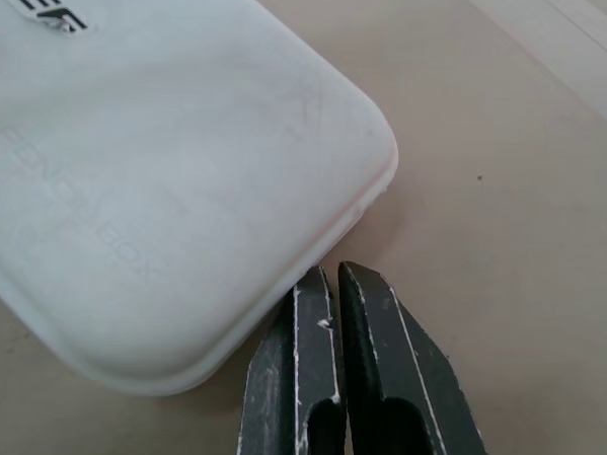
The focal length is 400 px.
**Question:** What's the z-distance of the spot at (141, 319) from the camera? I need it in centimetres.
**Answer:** 6.6 centimetres

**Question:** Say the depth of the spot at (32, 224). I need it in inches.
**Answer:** 2.8 inches

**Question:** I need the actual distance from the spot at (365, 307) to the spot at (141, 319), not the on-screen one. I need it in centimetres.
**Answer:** 3.9 centimetres

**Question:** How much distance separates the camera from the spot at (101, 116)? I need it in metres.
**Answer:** 0.082 metres

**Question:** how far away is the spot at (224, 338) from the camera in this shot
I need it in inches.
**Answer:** 2.9 inches

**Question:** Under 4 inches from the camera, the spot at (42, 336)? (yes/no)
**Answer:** Yes

